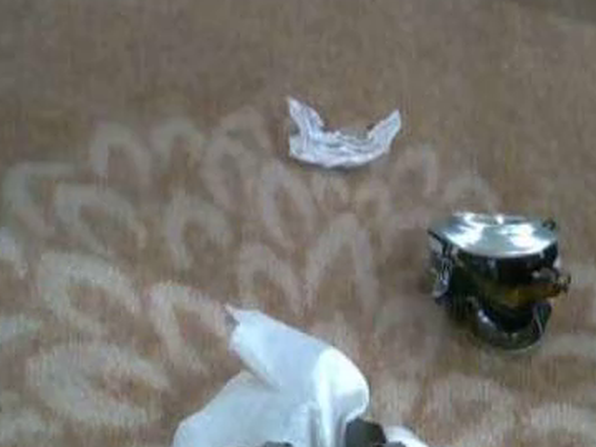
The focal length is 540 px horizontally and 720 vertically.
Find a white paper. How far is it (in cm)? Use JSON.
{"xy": [317, 146], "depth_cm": 36.8}
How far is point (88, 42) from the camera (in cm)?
41.3
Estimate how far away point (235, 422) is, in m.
0.208
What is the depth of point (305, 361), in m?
0.207
